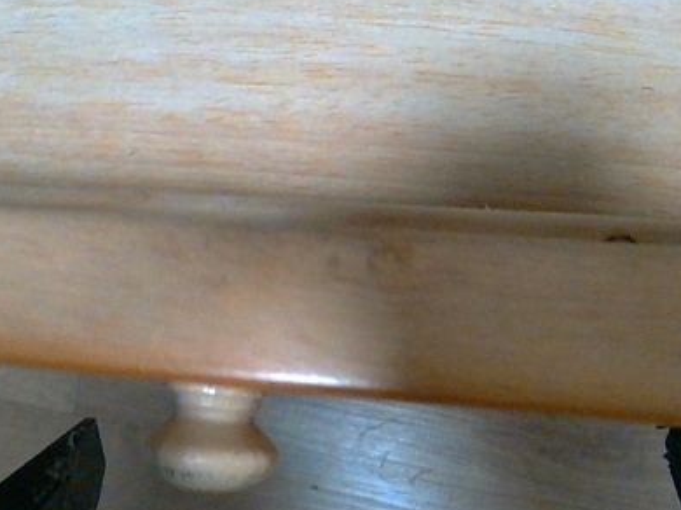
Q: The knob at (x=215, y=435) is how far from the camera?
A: 111 mm
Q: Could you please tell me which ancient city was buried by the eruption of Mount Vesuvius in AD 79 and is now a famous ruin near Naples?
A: Pompeii was buried by the eruption of Mount Vesuvius in AD 79.
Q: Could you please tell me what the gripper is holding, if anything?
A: The gripper does not appear to be holding anything.
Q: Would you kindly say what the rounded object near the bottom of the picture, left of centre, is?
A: It is a light-coloured wooden knob.
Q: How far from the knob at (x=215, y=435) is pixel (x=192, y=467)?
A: 6 mm
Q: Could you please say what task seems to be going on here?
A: The robot seems to be opening or closing a wooden drawer.
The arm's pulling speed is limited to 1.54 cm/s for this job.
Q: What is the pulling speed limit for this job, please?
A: 1.54 cm/s
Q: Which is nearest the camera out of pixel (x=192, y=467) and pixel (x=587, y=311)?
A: Pixel (x=587, y=311)
